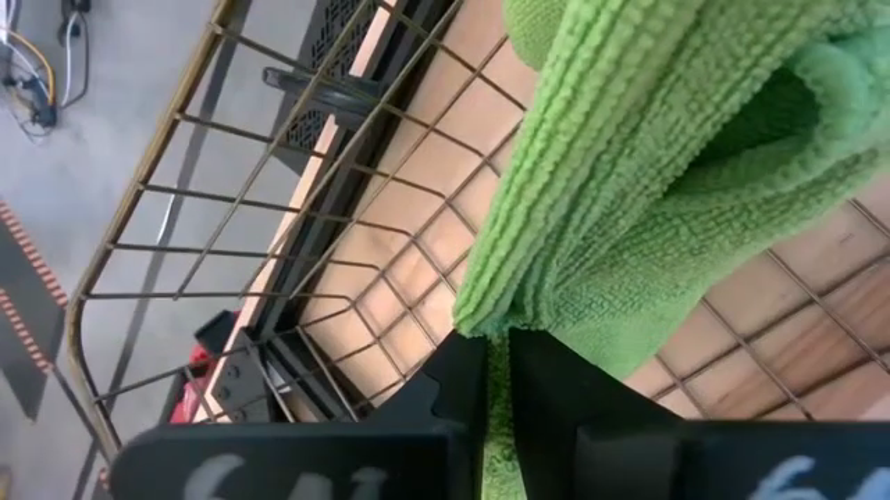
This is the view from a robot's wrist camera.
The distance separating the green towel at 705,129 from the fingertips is 62 millimetres.
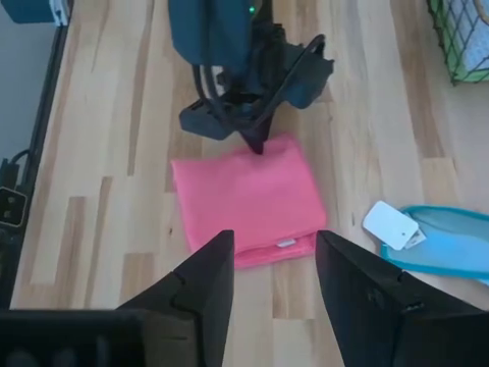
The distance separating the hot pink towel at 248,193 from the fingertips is 289 millimetres.
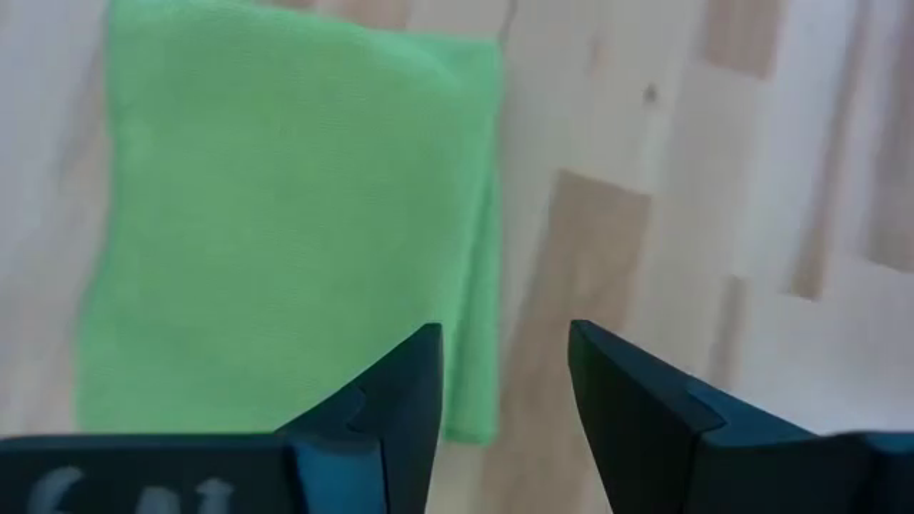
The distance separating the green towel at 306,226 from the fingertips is 115 millimetres.
